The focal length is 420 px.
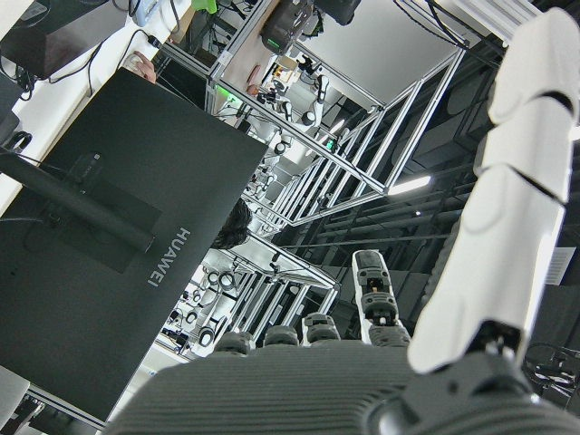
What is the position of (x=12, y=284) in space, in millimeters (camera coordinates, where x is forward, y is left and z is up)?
(663, 442, -101)

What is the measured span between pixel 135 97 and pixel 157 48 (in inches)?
20.76

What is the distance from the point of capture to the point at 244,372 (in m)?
0.10

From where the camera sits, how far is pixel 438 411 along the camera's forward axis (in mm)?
80

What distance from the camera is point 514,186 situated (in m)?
0.10

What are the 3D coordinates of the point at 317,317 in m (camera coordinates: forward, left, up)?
(0.253, -0.016, -0.059)

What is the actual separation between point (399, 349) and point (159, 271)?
0.63 meters

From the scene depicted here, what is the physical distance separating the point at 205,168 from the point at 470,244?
0.69m

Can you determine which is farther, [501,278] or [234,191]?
[234,191]

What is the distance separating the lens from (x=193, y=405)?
9.3 cm

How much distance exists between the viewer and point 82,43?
26.79 inches

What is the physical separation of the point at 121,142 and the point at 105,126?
0.04 m

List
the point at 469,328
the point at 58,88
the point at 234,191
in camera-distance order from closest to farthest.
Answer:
the point at 469,328, the point at 234,191, the point at 58,88

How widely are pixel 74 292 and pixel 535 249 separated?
0.71m

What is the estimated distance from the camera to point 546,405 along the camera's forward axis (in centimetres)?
7.4

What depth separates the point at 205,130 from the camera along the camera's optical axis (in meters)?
0.77

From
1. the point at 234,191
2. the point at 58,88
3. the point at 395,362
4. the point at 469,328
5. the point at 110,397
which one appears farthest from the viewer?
the point at 58,88

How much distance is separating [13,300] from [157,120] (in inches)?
14.90

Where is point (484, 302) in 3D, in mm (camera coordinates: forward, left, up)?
(87, -40, -17)

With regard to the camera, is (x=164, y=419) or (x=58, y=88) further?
(x=58, y=88)

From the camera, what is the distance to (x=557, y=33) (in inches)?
4.30

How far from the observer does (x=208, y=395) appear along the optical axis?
96mm

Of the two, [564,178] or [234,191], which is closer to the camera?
[564,178]
